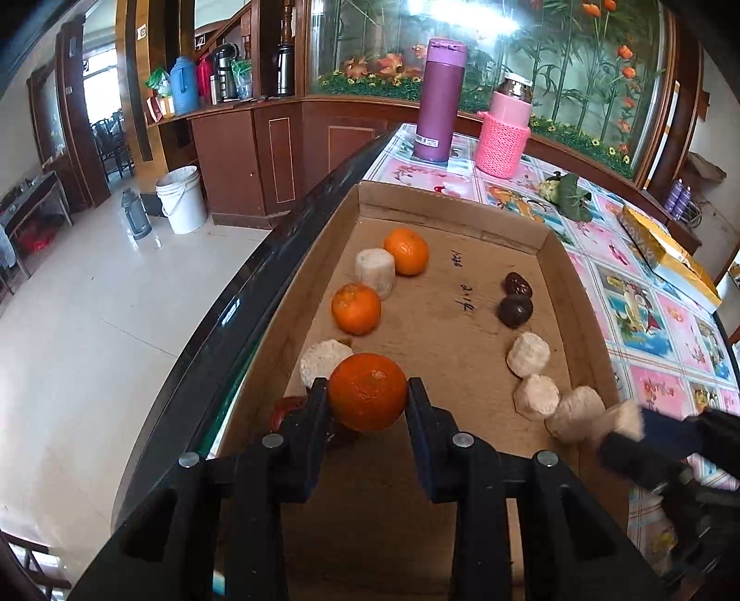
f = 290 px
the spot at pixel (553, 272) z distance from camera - 0.23 m
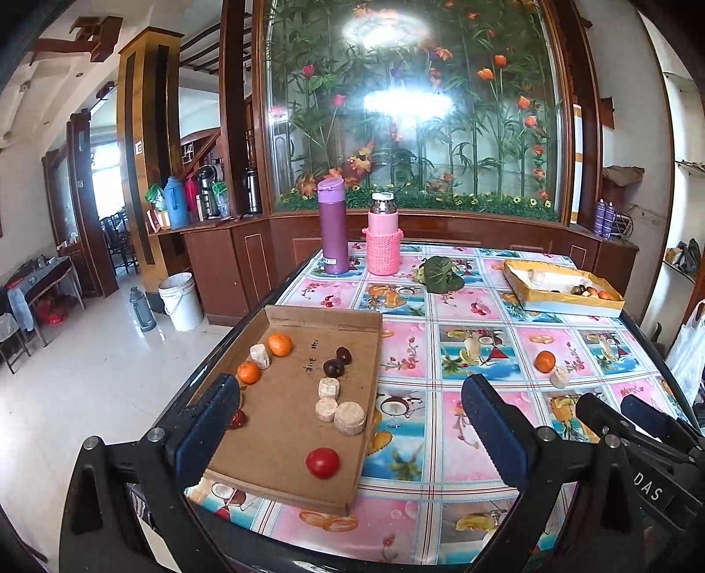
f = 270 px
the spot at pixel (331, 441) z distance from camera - 0.26 m
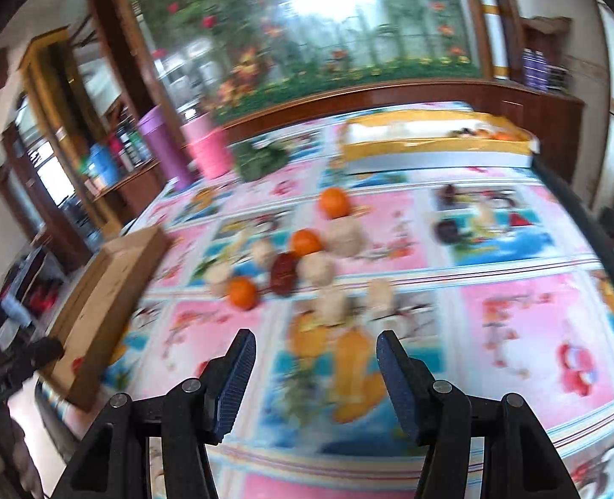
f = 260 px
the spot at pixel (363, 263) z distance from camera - 0.24 m
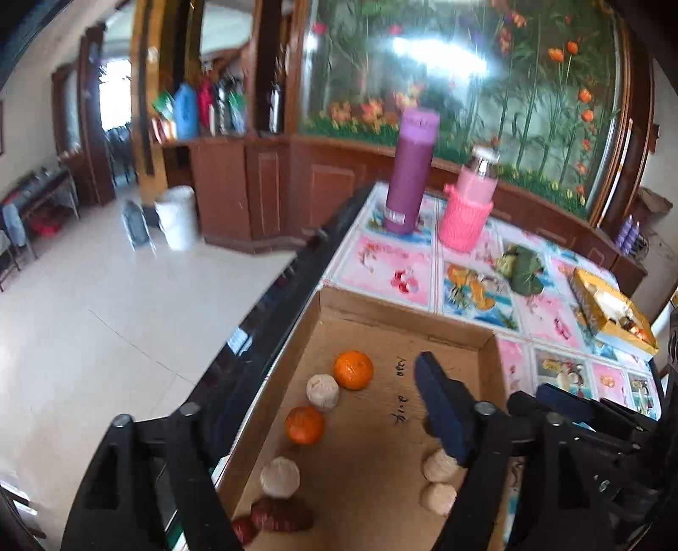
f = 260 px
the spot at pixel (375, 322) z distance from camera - 0.28 m
